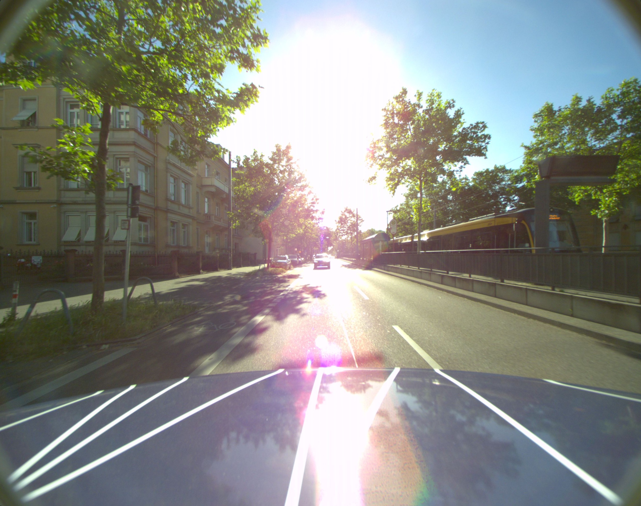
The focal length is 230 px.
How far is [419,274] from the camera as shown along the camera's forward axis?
38.5 feet

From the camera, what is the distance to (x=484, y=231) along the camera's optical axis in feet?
40.5

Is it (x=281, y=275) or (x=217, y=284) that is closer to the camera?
(x=217, y=284)

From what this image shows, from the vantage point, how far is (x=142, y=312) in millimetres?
5818

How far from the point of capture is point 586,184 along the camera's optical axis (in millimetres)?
5632

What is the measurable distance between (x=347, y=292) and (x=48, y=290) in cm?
1434

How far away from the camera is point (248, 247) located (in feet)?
120

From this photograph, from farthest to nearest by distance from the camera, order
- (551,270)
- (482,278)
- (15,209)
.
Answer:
1. (15,209)
2. (482,278)
3. (551,270)

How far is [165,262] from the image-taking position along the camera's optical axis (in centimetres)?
1843

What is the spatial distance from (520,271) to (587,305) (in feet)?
4.80

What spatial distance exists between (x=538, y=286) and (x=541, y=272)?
1.12 ft

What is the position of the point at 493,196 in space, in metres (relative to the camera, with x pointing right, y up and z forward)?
(28.36, 9.77, 37.07)

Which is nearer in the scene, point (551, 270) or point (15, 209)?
point (551, 270)

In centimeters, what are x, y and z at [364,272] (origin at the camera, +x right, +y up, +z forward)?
(391, -157, 2067)

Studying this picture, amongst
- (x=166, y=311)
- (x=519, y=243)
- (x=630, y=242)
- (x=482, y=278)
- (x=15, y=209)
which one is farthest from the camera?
(x=630, y=242)

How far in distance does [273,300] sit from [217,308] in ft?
6.67

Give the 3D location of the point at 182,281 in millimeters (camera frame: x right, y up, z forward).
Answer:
(-8775, -1642, 14188)

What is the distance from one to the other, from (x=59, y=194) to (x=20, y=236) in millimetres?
3940

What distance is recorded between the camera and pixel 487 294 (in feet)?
22.2

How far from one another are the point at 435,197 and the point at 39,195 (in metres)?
54.4

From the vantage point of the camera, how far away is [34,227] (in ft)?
51.8

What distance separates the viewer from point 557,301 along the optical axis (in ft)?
16.2

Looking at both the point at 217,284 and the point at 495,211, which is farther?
the point at 495,211
